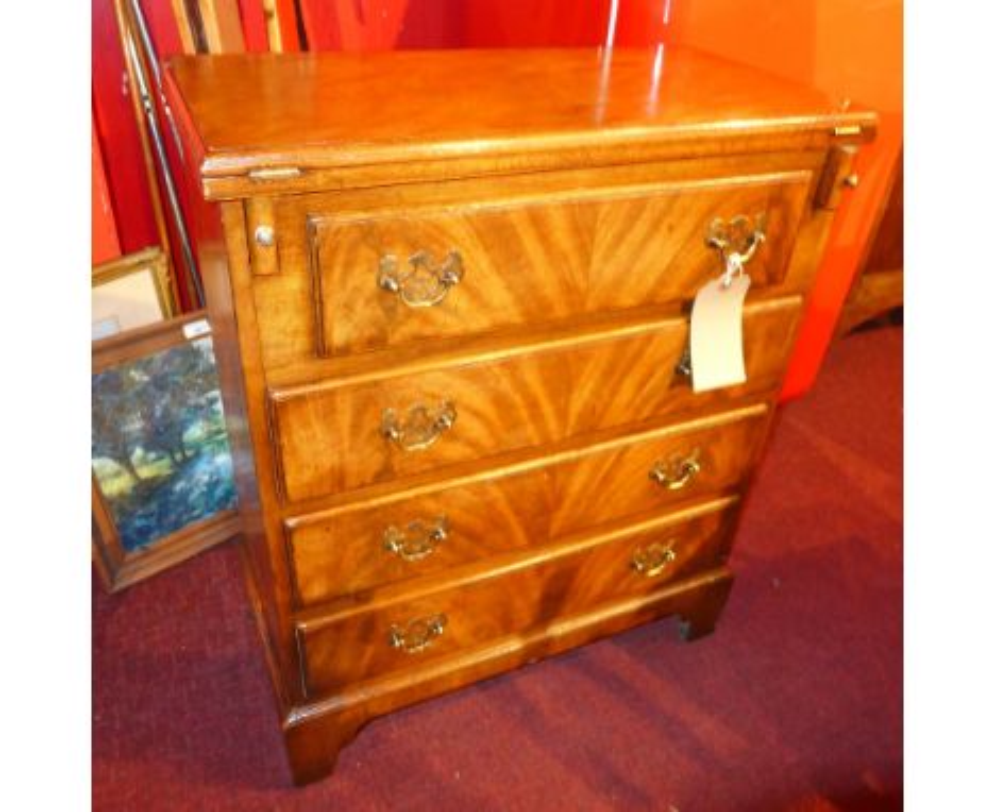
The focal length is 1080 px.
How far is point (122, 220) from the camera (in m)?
1.53
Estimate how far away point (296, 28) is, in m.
1.46
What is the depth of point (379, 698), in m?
1.24
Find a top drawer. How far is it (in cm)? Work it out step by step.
Pixel: (500, 258)
Opposite edges: (258, 288), (802, 215)
Size in the image = √((802 - 258)² + (288 - 215)²) = 549 px
Actual size ≈ 48.4 cm
Depth = focal length × actual size / size in the image = 1080 × 48.4 / 549 = 95.2 cm
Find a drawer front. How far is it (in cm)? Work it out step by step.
Pixel: (500, 400)
Opposite edges: (279, 447), (789, 341)
Size in the image = √((789 - 279)² + (447 - 341)²) = 521 px
Actual size ≈ 50.5 cm
Depth = focal length × actual size / size in the image = 1080 × 50.5 / 521 = 104.7 cm
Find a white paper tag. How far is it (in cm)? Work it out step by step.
Pixel: (717, 334)
Opposite edges: (711, 387), (721, 281)
Size in the image = √((721 - 711)² + (387 - 281)²) = 106 px
Actual size ≈ 10.9 cm
Depth = focal length × actual size / size in the image = 1080 × 10.9 / 106 = 111.1 cm
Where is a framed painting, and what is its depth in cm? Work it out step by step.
Pixel: (158, 451)
Opposite edges: (149, 574), (164, 322)
Size in the image = √((164 - 149)² + (574 - 322)²) = 252 px
Actual size ≈ 35.1 cm
Depth = focal length × actual size / size in the image = 1080 × 35.1 / 252 = 150.4 cm
